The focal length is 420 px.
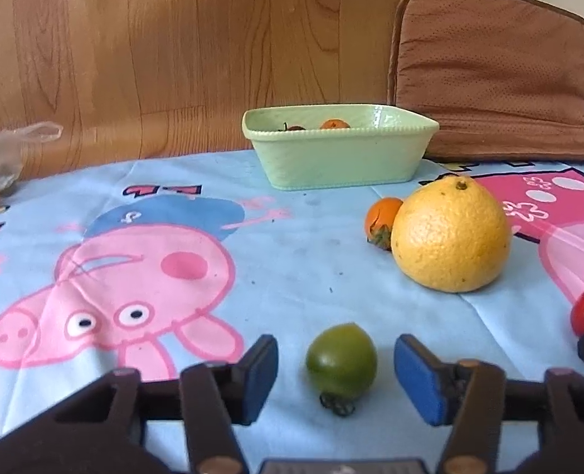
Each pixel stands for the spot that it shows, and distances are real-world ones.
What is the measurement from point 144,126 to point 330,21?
0.918 feet

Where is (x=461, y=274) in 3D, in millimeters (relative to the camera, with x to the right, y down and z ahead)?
(84, 19, 195)

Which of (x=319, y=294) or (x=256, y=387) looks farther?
(x=319, y=294)

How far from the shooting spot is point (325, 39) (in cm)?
50.1

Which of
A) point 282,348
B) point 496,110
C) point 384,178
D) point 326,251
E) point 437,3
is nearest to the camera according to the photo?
point 282,348

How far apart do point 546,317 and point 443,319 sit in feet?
0.193

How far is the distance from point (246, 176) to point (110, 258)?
17.1 centimetres

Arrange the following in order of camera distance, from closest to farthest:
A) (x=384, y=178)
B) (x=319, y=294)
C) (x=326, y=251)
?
(x=319, y=294) → (x=326, y=251) → (x=384, y=178)

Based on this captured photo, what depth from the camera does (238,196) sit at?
353mm

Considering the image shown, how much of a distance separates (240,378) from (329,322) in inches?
3.96

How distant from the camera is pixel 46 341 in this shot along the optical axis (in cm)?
19.2

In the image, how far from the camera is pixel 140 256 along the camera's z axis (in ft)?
0.878

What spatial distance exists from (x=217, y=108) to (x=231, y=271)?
0.348 metres

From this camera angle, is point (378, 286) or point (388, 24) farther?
point (388, 24)

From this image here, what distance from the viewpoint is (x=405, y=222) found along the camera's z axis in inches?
8.29

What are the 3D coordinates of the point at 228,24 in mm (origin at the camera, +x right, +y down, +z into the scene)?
(-86, -266, 471)

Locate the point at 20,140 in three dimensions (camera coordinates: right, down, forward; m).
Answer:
(-0.352, -0.124, 0.439)

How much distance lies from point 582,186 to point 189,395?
1.391 ft

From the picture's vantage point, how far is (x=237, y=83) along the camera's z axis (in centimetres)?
51.7

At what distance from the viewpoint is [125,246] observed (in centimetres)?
28.3

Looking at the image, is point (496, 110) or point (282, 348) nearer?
point (282, 348)

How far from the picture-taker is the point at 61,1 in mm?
420

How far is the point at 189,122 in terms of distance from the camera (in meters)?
0.530
